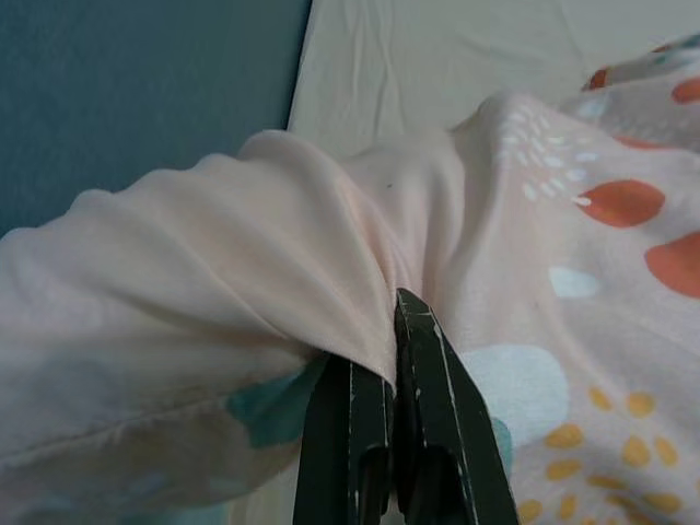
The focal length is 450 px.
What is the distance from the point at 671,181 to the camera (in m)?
0.15

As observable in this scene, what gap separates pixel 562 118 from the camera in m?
0.17

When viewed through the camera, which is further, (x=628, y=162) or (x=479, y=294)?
(x=628, y=162)

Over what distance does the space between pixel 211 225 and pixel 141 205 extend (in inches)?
0.89

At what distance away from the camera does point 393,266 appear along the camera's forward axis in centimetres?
10.2

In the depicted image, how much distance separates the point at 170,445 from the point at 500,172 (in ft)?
0.39

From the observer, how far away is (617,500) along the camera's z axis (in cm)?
10.0

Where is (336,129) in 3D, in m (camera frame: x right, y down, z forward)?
(-0.021, -0.178, 0.612)

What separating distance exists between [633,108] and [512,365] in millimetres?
151

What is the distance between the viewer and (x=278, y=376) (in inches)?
3.58

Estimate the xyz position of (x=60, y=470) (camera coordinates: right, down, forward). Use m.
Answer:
(-0.065, 0.048, 0.100)

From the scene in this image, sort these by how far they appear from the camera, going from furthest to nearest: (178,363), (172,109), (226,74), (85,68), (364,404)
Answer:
1. (226,74)
2. (172,109)
3. (85,68)
4. (178,363)
5. (364,404)

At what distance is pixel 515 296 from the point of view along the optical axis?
0.12m

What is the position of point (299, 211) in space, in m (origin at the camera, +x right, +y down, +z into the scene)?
(-0.013, -0.012, 0.109)

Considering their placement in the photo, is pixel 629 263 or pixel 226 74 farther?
pixel 226 74

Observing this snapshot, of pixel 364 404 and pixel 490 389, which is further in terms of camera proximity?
pixel 490 389

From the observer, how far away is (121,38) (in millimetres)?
312

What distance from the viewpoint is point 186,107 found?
0.40 meters

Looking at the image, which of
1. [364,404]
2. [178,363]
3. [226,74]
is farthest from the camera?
[226,74]

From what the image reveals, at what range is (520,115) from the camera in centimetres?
15.9

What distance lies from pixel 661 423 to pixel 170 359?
0.11 meters

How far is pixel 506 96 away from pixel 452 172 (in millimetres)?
48

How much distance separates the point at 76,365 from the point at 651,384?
0.13 meters
